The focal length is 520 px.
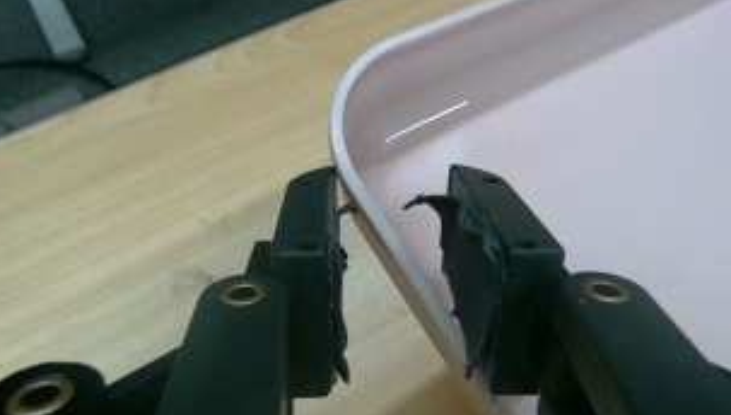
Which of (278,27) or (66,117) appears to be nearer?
(66,117)

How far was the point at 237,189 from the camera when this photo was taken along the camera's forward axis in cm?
25.4

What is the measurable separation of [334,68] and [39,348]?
0.659ft

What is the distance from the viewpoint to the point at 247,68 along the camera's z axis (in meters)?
0.295

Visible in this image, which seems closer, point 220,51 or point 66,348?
point 66,348

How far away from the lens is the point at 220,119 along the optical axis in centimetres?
27.5

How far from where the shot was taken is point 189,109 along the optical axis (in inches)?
10.94

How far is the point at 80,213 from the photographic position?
0.242 m

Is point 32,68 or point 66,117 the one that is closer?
point 66,117

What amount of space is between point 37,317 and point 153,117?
0.114m

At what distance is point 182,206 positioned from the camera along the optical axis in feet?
0.811

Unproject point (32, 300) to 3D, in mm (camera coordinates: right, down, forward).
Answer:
(-143, 40, 219)

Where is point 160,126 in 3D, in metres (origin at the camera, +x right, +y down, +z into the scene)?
(-0.107, -0.042, 0.271)

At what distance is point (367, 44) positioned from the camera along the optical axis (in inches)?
12.25

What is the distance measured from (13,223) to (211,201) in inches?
3.57

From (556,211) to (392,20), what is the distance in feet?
0.671

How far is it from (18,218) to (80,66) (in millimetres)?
1073

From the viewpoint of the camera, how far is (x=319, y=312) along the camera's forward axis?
3.24 inches

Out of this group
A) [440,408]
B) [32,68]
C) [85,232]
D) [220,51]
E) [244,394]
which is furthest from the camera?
[32,68]

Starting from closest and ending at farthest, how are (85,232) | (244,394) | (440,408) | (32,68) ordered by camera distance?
1. (244,394)
2. (440,408)
3. (85,232)
4. (32,68)

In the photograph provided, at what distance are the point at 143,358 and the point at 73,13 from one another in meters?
1.295

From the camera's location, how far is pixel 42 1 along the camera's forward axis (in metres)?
1.200

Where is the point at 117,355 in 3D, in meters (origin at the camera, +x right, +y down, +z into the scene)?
(-0.102, 0.061, 0.209)
